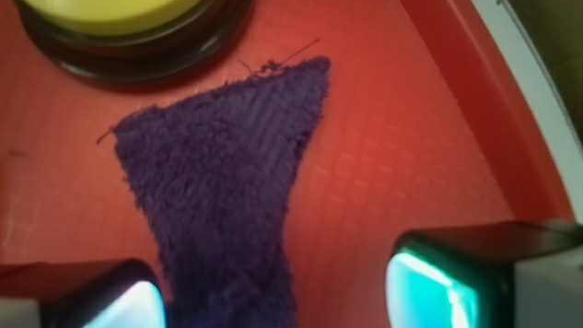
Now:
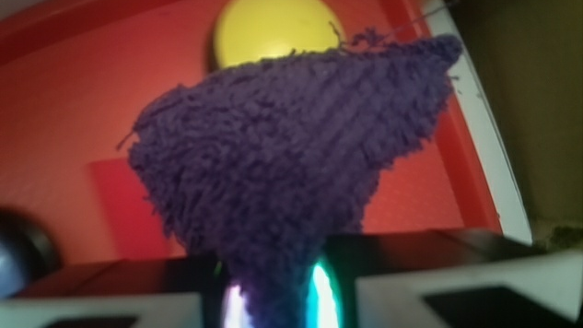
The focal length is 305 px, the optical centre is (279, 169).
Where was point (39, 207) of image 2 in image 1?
out of view
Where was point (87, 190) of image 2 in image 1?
out of view
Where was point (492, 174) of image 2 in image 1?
[540, 125]
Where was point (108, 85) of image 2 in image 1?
out of view
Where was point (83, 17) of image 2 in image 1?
out of view
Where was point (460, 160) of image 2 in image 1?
[489, 104]
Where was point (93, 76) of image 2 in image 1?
out of view
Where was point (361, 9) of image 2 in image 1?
out of view
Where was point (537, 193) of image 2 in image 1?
out of view
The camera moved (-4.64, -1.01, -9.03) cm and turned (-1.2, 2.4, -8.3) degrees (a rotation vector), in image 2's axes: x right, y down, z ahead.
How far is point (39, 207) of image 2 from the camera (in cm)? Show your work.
Match in image 1: out of view, so can't triangulate
Depth ≈ 16.8 cm
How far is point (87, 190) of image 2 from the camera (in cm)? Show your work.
Match in image 1: out of view, so can't triangulate
Depth ≈ 17.4 cm
